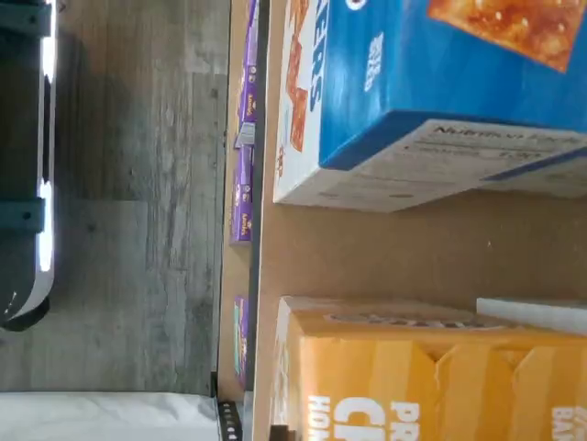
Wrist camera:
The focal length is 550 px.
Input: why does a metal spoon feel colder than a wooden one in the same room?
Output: Metal conducts heat away from your hand faster than wood does.
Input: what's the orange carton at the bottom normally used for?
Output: holding packaged food
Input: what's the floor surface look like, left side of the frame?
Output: grey wood planks
Input: How much deeper does pixel [423, 212] sit in the image than pixel [419, 72] (millimeters)? Tell me briefly.
Output: 222 mm more distance.
Input: Which lies at a shorter distance from the camera: the blue box at pixel [431, 83] or pixel [266, 163]? Tell me briefly.
Output: The blue box at pixel [431, 83], I think.
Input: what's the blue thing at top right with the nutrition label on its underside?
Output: a box of crackers
